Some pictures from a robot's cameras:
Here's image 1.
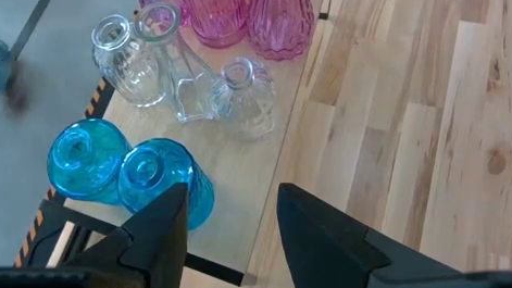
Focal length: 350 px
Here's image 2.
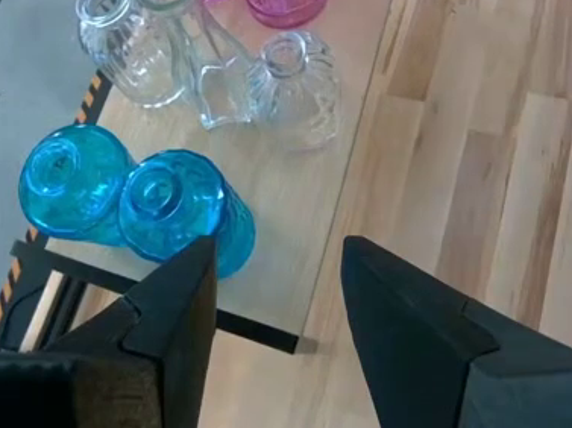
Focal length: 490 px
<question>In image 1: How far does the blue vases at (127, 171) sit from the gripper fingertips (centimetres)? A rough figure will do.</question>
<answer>15 cm</answer>
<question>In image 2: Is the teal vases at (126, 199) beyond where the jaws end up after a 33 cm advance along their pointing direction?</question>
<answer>no</answer>
